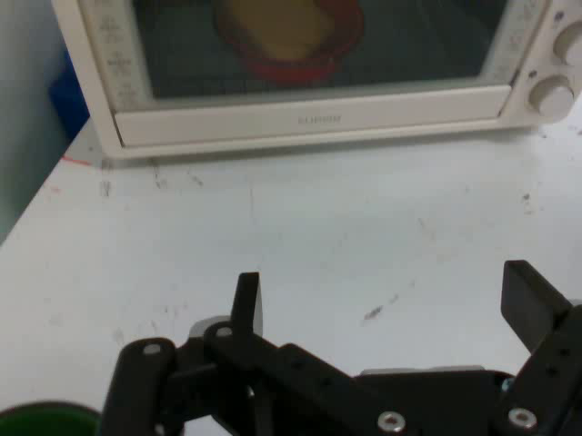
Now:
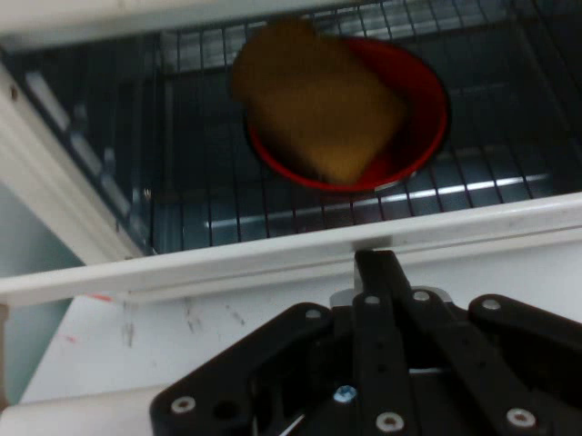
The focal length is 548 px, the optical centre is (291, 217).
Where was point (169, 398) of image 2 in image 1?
on the gripper
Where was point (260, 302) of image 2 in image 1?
[214, 170]
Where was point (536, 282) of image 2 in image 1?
[419, 165]
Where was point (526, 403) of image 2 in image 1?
on the gripper
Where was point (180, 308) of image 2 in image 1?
[149, 172]
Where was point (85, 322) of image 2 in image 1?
[68, 178]
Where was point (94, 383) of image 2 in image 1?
[76, 218]
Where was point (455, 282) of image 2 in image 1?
[362, 163]
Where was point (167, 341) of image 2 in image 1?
[138, 193]
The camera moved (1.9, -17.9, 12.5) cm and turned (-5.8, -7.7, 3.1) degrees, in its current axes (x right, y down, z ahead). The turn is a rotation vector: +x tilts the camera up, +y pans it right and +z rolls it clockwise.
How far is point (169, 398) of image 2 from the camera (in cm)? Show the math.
Same point in image 1: it moves with the camera, so can't triangulate
Estimated depth ≈ 11.0 cm
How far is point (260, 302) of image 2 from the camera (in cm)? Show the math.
Same point in image 1: (214, 170)
Lens distortion: small
With the camera's turn undone = (214, 170) rotated by (5.8, 7.7, -3.1) degrees = (284, 116)
Shift in y = 116 - 302 = -186 px
Pixels from centre = 116 - 217 = -101 px
Depth = (focal length × move down - pixels from centre × move ahead) / shift = (548 × (-17.9) - (-101) × 12.5) / (-186) = (-9809.2 - (-1262.5)) / (-186) = -8546.7 / (-186) = 46.0 cm
